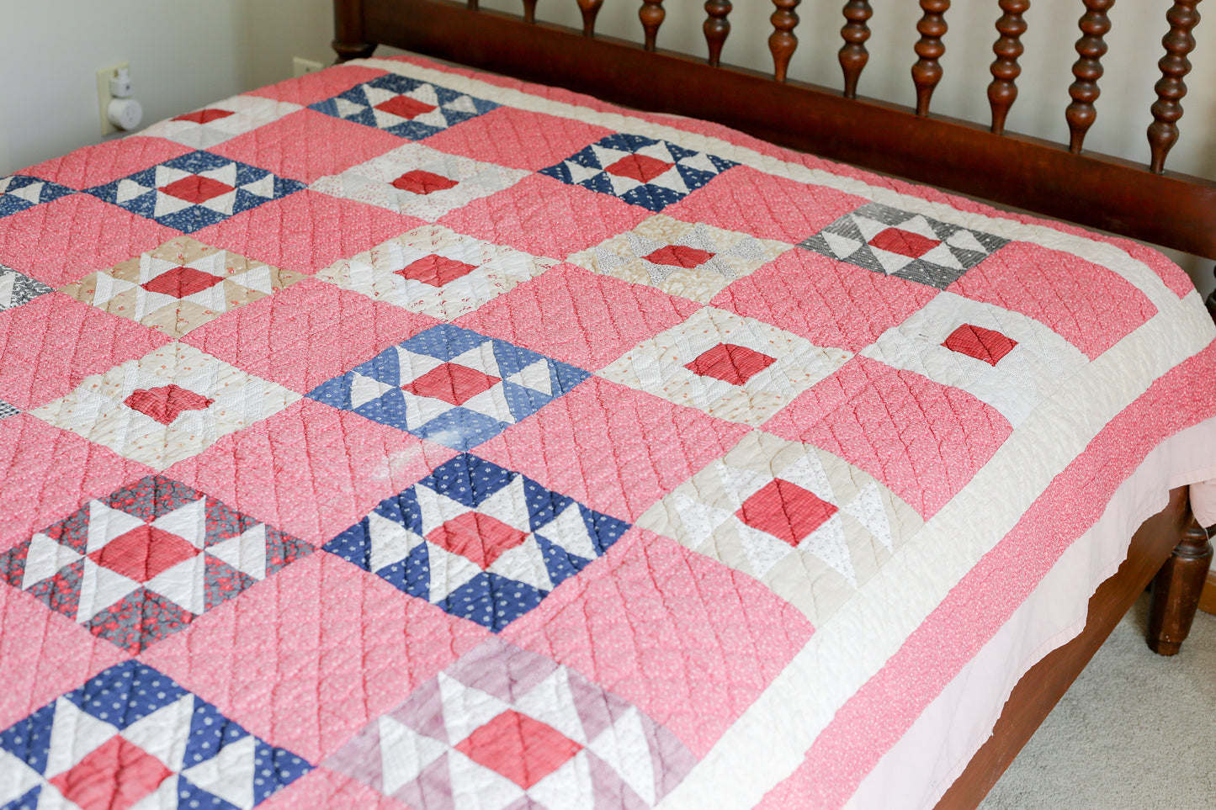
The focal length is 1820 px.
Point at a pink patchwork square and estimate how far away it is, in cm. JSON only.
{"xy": [313, 652], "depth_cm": 162.8}
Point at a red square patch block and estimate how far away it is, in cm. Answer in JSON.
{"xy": [519, 748], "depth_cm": 154.3}
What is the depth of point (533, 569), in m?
1.722
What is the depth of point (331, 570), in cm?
171.6
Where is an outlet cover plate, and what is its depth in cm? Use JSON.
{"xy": [106, 95], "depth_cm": 317.2}
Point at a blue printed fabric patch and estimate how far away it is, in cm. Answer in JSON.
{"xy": [478, 542], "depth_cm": 175.5}
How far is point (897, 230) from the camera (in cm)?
233.0
